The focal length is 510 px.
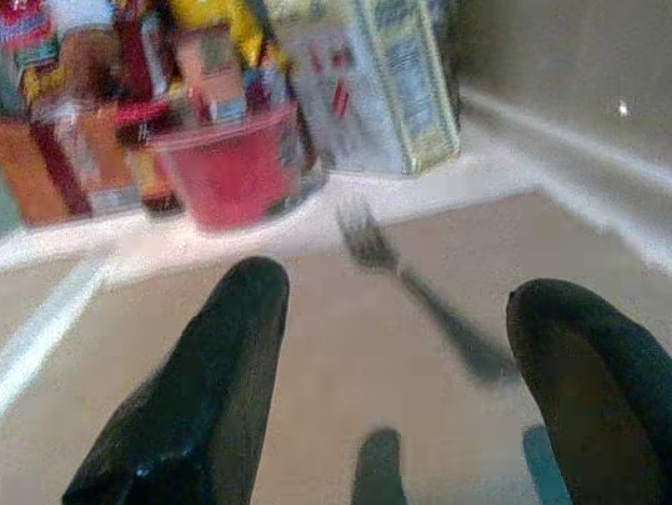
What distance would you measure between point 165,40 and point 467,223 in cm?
38.3

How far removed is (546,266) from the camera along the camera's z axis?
10.22 inches

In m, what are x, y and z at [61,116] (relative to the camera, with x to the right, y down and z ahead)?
(-0.287, -0.142, 0.544)

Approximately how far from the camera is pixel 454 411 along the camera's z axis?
0.611ft

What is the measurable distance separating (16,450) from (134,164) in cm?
34.2

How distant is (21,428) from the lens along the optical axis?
0.240 metres

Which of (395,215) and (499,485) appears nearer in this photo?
(499,485)

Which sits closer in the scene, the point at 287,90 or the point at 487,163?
the point at 487,163

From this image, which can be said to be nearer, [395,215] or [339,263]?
[339,263]

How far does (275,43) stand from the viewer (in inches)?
21.28

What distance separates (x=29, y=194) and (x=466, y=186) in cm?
48.7

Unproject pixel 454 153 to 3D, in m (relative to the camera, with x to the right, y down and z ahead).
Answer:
(0.117, -0.098, 0.492)

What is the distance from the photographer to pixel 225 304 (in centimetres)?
8.4

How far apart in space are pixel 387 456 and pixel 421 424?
0.018 m

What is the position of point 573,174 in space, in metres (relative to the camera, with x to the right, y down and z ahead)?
(0.164, -0.054, 0.338)

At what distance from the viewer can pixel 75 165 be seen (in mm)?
562

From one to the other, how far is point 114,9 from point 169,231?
22.1 cm

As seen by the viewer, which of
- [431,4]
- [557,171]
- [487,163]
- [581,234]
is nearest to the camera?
[581,234]

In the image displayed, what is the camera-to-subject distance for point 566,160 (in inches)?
13.82

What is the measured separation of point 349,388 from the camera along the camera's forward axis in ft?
0.696

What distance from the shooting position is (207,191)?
42.4cm

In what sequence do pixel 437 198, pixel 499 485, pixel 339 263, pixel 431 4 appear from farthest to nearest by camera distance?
pixel 431 4 > pixel 437 198 > pixel 339 263 > pixel 499 485

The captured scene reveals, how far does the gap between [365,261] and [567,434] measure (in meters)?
0.239
